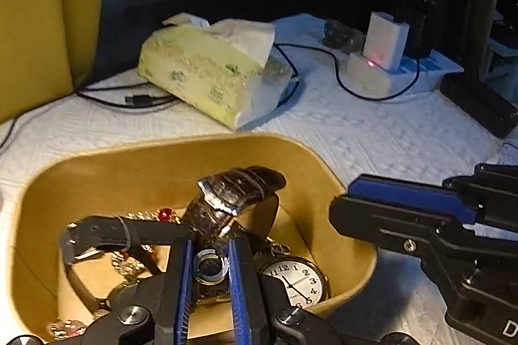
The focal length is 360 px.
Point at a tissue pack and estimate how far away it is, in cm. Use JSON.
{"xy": [191, 61], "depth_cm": 29.2}
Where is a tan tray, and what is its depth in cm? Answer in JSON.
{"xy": [118, 181], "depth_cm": 20.2}
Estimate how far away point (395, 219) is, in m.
0.119
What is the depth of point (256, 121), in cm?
31.9
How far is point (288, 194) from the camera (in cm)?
21.7
